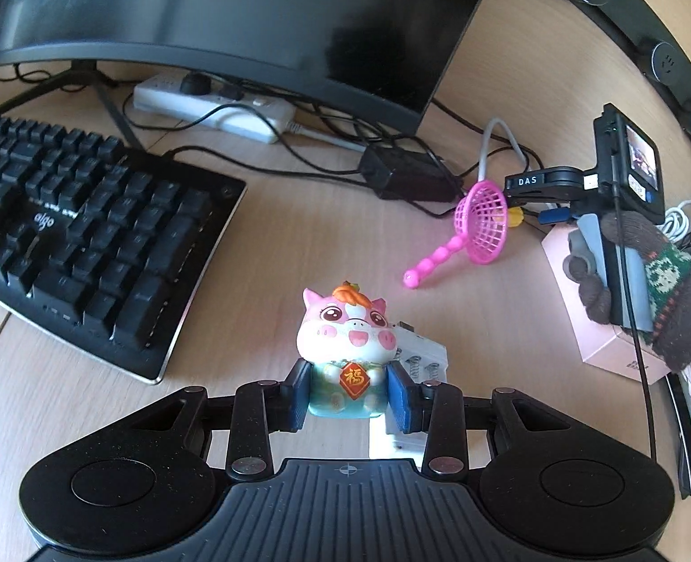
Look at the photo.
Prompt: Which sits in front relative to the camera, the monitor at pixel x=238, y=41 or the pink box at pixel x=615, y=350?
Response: the monitor

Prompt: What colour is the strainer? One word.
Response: Pink

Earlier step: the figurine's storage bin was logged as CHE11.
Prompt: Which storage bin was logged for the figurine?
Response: Bin CHE11

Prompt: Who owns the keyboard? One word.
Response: Unknown

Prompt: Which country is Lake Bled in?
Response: Lake Bled is in Slovenia.

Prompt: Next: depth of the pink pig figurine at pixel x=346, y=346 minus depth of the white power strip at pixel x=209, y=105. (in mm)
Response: -160 mm

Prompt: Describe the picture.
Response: A black gripper holds a small cartoon animal figurine above a wooden desk with a keyboard, a monitor, cables and a toy strainer.

